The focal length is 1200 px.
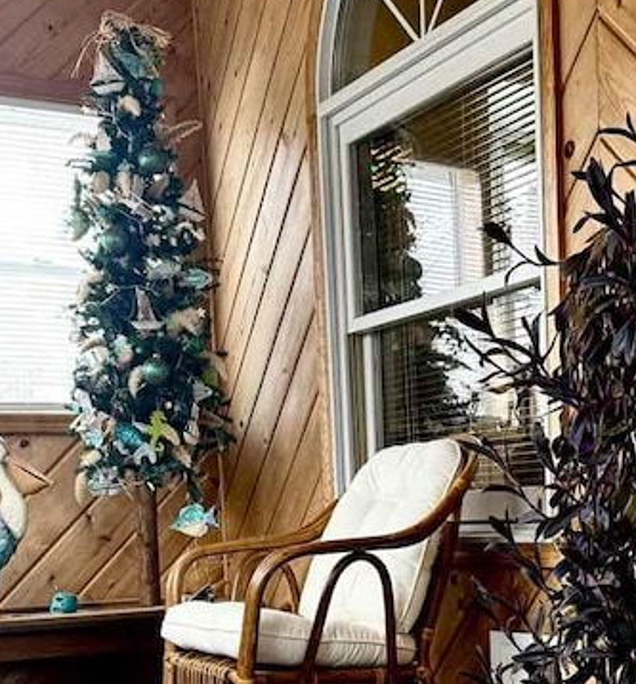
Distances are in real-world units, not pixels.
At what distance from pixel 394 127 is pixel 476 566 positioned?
4.71 feet

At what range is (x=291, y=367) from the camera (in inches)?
172

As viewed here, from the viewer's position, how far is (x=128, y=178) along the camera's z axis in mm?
4291

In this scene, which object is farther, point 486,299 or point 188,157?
point 188,157

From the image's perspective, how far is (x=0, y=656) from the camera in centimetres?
384

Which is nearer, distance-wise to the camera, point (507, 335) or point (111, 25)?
point (507, 335)

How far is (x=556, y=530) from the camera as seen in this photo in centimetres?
217

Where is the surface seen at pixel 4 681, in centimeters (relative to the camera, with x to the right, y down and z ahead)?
(-115, 124, 446)

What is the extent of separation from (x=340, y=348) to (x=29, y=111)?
66.6 inches

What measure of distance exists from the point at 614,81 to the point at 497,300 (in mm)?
762

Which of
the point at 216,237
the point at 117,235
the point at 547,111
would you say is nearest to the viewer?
the point at 547,111

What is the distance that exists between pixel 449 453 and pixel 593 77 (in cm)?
104

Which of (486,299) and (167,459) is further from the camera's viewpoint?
(167,459)

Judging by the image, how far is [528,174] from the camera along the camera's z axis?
3260 mm

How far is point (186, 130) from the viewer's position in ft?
15.0

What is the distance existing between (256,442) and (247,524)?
1.05ft

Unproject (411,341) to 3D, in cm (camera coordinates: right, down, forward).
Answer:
(30, 0, 382)

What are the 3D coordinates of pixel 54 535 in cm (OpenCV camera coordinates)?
(-99, 73, 458)

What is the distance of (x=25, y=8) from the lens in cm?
481

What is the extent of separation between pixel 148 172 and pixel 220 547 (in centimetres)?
153

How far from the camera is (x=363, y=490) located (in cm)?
345

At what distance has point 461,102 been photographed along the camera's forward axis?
356 cm

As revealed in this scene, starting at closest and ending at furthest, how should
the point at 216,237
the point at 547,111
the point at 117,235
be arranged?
the point at 547,111 → the point at 117,235 → the point at 216,237
